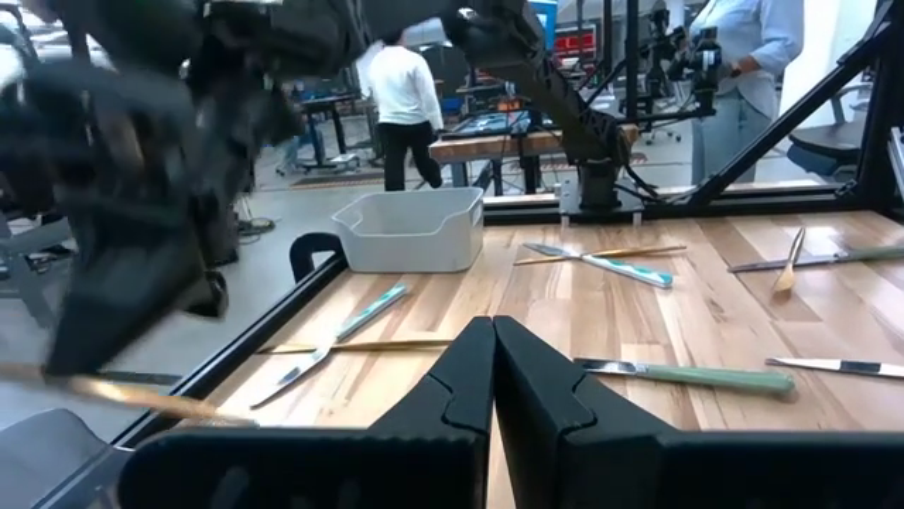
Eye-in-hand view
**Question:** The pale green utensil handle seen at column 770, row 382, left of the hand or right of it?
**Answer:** Right

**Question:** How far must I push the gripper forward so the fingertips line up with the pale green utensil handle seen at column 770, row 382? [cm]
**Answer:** 18.1 centimetres

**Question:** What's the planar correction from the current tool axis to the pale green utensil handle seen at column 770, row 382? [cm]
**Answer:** 21.6 centimetres right; 14.0 centimetres down

